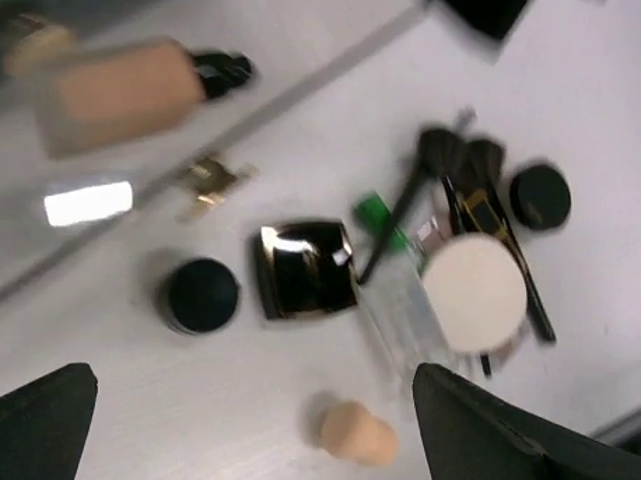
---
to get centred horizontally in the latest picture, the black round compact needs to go right.
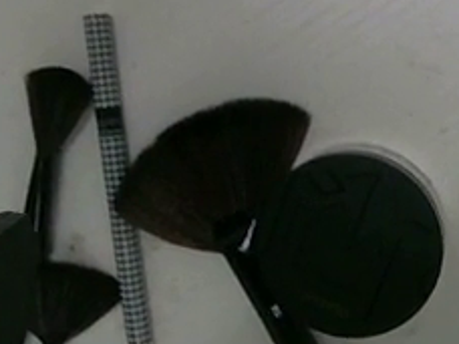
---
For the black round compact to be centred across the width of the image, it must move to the left.
